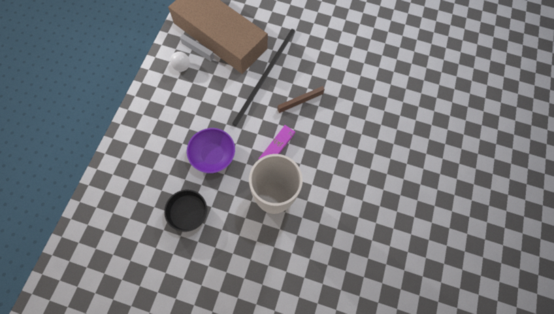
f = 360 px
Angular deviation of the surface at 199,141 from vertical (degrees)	51
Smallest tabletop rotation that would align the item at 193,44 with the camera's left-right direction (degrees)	34
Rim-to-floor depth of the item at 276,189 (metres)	0.119
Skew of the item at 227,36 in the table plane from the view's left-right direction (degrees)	39
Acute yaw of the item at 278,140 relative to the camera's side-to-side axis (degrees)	55
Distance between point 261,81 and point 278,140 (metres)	0.138
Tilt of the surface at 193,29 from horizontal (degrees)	89
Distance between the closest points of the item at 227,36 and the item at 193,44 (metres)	0.008
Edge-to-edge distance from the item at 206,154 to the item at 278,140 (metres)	0.046
